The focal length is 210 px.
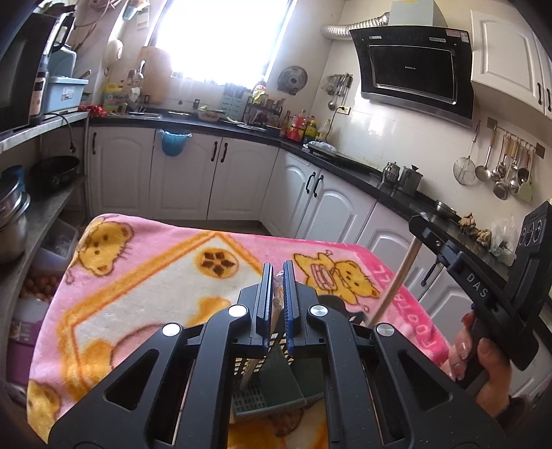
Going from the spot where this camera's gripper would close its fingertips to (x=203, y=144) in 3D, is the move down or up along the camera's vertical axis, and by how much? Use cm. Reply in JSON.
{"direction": "up", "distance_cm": 48.2}

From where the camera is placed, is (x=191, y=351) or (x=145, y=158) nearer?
(x=191, y=351)

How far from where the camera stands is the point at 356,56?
4.644 ft

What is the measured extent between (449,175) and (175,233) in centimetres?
138.1

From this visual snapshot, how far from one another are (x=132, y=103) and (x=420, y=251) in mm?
1774

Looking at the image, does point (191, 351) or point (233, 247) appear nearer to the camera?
point (191, 351)

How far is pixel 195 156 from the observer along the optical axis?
117.2 centimetres

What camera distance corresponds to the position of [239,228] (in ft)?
5.063

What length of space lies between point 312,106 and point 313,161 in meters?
1.099

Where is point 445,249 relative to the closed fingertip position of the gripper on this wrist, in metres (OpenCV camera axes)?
(0.141, -0.010, 0.003)

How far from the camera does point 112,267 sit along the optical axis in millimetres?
298

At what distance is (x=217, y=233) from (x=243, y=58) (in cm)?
175.0

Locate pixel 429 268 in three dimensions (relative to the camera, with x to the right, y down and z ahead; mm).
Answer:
(562, 177, 613)

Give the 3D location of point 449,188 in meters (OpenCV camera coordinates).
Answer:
(1.026, -0.187, 0.933)

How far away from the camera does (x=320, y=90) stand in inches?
70.55

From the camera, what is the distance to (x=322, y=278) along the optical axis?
46.6cm

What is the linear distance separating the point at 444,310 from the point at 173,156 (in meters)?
1.506

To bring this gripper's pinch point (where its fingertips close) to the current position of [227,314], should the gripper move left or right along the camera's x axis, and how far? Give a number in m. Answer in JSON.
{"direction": "left", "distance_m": 0.019}

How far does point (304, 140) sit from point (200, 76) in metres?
1.056

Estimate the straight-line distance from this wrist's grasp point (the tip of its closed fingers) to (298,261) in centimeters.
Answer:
38.1

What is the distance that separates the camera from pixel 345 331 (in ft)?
0.217

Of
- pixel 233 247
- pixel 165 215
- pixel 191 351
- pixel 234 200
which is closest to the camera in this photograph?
pixel 191 351

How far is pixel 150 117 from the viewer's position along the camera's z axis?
3.120ft

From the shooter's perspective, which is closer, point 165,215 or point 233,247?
point 233,247

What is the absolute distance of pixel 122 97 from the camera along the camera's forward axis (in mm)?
990

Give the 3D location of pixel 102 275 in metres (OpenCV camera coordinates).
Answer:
(-0.304, 0.097, 0.272)

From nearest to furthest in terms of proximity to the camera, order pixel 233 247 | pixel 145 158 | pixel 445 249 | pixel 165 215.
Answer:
pixel 445 249 → pixel 233 247 → pixel 145 158 → pixel 165 215
